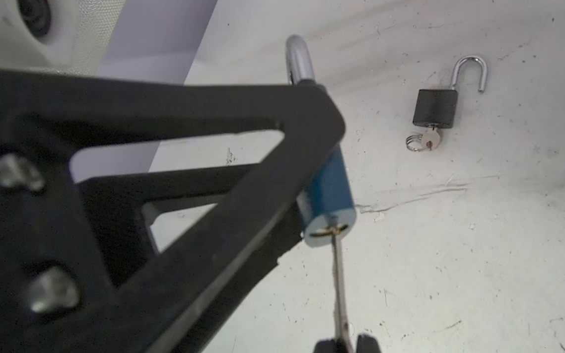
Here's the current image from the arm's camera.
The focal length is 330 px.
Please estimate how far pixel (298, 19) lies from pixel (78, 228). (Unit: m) about 0.387 m
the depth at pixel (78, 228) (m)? about 0.070 m
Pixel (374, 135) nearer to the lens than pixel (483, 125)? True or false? false
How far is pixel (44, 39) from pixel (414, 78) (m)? about 0.253 m
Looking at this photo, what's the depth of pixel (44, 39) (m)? about 0.128 m
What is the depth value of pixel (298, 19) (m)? about 0.403 m
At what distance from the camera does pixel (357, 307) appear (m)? about 0.281 m
